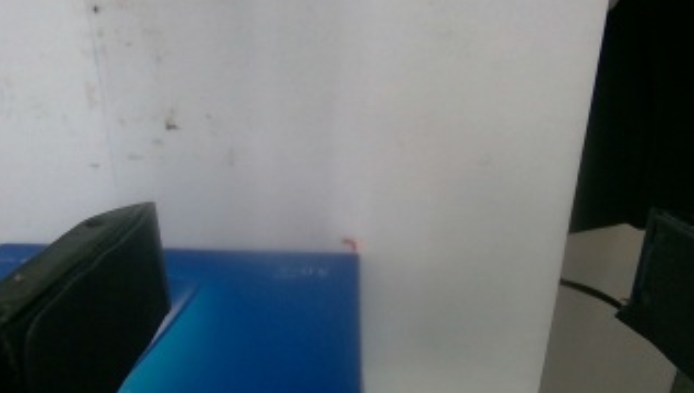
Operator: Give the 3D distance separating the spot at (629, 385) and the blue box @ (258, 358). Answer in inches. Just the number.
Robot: 49.5
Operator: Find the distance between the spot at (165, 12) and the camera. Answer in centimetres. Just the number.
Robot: 27.4
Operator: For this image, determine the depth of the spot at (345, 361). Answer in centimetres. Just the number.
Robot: 21.6
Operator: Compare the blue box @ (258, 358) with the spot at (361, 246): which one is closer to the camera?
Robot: blue box @ (258, 358)
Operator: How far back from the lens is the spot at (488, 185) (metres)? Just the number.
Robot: 0.307
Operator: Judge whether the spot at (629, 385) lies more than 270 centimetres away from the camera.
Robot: no
